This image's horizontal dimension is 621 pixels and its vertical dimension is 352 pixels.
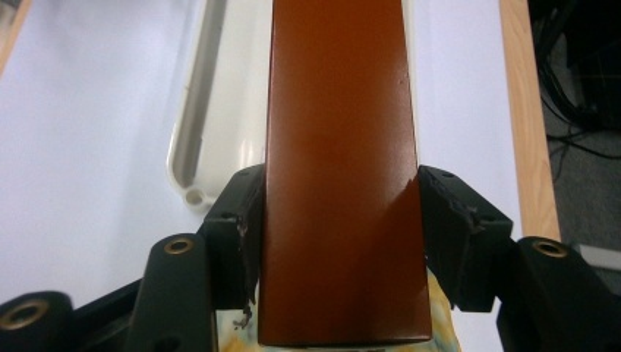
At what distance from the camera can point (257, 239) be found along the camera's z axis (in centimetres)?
7.9

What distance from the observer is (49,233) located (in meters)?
0.231

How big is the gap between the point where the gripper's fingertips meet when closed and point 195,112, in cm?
20.0

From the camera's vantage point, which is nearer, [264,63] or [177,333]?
[177,333]

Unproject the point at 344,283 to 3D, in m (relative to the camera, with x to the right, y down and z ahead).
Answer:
(0.009, 0.027, 0.078)

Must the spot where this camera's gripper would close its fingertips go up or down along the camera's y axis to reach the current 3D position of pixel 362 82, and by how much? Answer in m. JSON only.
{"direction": "up", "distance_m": 0.033}

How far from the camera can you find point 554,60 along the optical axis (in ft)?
4.401

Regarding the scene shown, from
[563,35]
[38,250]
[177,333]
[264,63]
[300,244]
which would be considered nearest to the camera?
[177,333]

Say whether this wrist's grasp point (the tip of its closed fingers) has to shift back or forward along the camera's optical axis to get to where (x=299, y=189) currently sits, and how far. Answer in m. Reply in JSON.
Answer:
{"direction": "back", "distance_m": 0.029}

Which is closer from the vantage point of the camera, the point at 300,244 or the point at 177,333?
the point at 177,333

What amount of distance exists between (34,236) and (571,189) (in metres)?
1.633

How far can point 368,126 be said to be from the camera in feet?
0.291

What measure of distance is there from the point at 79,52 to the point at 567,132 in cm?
168.3

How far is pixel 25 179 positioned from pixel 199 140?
5.03 inches

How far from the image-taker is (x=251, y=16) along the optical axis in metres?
0.319

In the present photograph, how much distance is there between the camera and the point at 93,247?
236 mm

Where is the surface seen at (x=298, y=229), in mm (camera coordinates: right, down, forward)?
(-3, 14, 81)

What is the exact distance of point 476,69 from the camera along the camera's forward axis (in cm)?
38.9

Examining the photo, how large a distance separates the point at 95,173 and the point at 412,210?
0.839ft

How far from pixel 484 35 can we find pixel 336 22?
40.2 cm

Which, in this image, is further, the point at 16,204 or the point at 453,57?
the point at 453,57

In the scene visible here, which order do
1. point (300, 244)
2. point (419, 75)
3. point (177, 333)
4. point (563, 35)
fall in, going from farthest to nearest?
point (563, 35) > point (419, 75) > point (300, 244) > point (177, 333)

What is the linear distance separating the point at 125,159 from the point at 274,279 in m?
0.232

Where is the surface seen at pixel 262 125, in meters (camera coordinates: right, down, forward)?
(-0.043, -0.046, 0.294)

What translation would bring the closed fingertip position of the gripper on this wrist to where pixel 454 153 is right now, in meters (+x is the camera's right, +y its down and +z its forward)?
(0.151, -0.031, 0.237)

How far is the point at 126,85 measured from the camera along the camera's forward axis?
0.272 meters

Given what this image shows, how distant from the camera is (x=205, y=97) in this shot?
0.284 metres
